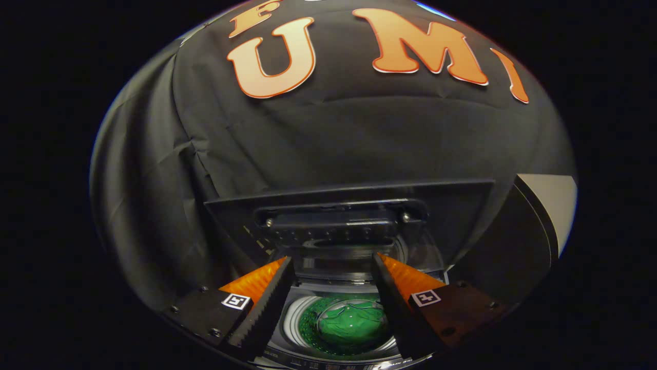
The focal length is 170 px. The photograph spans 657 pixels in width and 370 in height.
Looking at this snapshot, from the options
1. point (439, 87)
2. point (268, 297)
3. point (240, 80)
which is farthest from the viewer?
point (240, 80)

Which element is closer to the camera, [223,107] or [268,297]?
[268,297]

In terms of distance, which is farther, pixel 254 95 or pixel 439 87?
pixel 254 95

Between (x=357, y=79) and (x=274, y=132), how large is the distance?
312 millimetres

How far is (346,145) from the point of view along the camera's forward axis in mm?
471

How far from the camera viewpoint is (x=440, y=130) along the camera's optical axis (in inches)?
14.33

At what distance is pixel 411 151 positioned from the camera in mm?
434

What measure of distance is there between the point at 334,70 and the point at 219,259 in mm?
875

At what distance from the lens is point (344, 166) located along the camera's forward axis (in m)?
0.52

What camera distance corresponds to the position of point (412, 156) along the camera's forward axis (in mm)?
443

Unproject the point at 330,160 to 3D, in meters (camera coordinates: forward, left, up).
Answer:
(0.519, 0.009, 0.099)

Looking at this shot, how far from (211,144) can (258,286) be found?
2.099ft

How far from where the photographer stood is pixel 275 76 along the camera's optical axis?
34.4 cm

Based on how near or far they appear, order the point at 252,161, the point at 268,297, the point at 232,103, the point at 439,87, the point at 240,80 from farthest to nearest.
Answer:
1. the point at 252,161
2. the point at 232,103
3. the point at 240,80
4. the point at 439,87
5. the point at 268,297

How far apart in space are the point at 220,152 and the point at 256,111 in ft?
0.81

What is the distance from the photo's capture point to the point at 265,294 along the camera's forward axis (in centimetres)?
7.7

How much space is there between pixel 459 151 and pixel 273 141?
1.957 ft

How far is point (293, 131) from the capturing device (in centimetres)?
47.1

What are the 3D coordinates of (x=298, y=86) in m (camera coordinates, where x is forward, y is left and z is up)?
(0.365, 0.096, 0.322)

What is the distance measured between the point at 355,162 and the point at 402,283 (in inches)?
17.62

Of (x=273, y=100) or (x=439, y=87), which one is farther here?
(x=273, y=100)

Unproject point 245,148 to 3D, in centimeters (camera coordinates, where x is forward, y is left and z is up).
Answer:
(54.1, 33.0, 16.8)

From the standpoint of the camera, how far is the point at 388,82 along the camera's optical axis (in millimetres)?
315
